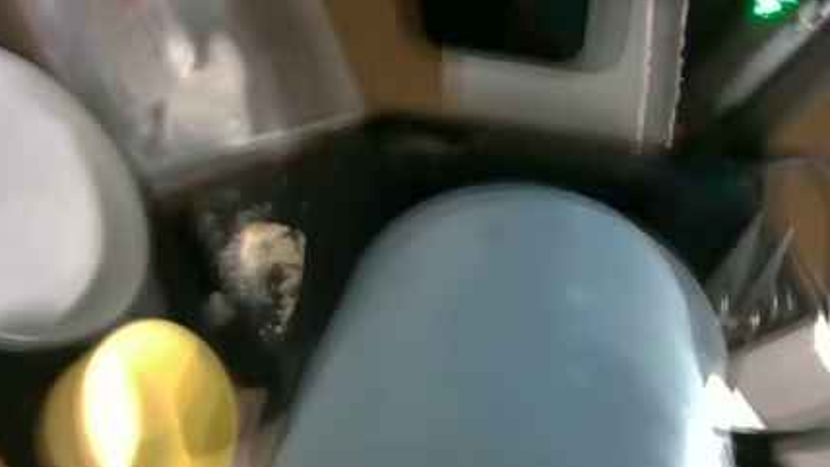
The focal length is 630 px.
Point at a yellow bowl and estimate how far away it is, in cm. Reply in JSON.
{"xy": [142, 413], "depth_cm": 42.9}
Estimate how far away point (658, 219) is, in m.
0.131
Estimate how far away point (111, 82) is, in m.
0.454
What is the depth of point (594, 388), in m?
0.078
